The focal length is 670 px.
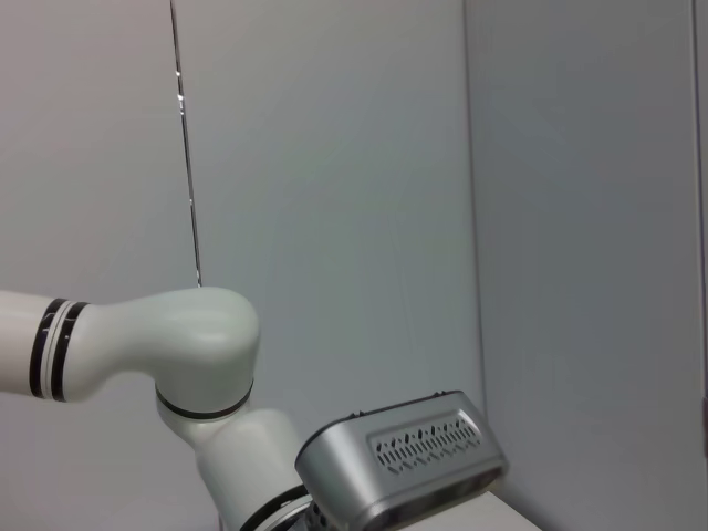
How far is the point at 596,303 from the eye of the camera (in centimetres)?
63.8

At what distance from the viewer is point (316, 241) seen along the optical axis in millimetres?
827

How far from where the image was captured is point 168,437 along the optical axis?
79.1 centimetres

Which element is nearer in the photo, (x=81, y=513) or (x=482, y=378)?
(x=81, y=513)

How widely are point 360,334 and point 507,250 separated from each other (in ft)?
0.696

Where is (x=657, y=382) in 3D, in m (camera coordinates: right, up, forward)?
(0.249, -0.097, 0.568)

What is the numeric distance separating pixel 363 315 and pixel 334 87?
0.285 meters

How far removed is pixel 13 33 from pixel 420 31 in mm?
464

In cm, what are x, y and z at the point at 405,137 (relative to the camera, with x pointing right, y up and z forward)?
(5.6, 16.5, 85.2)

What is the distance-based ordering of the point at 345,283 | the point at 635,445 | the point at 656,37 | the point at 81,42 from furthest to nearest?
the point at 345,283 → the point at 81,42 → the point at 635,445 → the point at 656,37

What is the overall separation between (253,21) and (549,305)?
18.41 inches

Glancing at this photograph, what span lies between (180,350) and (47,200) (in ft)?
1.377

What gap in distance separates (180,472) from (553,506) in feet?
1.412

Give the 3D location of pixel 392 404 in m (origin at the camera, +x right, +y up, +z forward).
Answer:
(0.040, -0.179, 0.871)

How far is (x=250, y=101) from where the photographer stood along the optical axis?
0.791m

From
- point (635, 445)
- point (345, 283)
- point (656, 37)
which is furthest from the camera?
point (345, 283)

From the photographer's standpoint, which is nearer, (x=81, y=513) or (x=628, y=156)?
(x=628, y=156)

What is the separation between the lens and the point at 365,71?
831 millimetres

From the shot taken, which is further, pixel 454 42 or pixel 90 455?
pixel 454 42

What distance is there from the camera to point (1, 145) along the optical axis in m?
0.714

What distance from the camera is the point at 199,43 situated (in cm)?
77.0

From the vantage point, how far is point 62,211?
2.418 ft

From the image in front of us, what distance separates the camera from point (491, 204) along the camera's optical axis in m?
0.825
